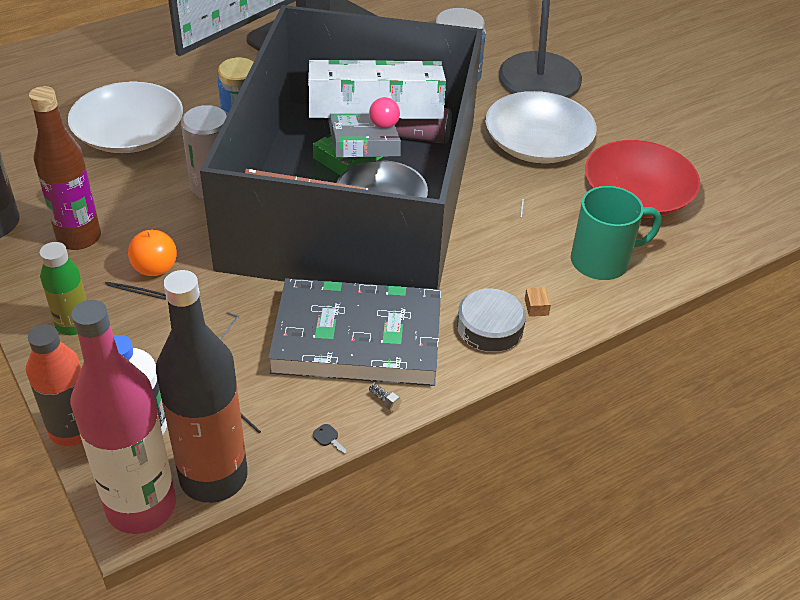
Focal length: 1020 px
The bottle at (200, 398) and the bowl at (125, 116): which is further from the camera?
the bowl
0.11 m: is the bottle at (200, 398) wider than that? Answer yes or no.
no
